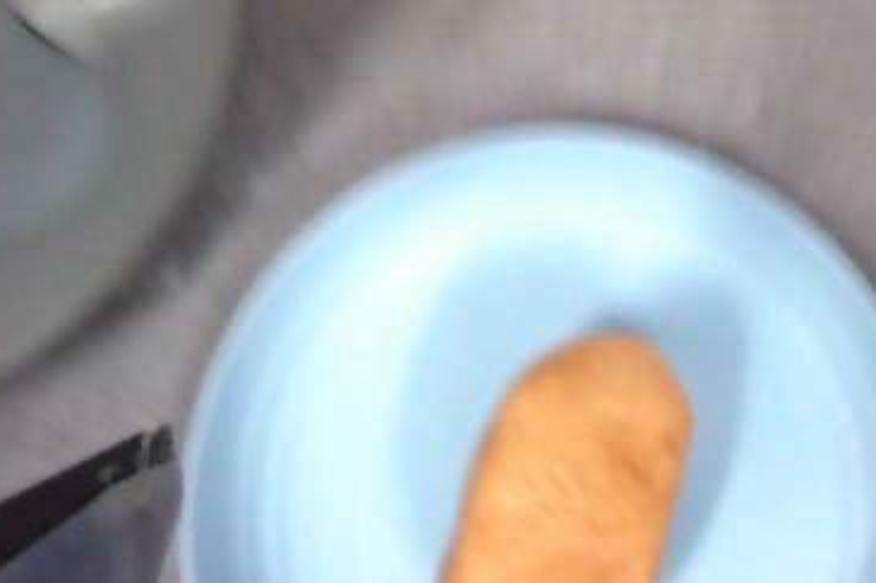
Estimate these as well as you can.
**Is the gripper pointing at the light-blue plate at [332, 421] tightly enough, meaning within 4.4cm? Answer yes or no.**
no

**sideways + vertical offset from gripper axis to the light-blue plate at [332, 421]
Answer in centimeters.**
left by 6.5cm / down by 8.5cm

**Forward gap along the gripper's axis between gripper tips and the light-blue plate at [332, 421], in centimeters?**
about 15.3cm

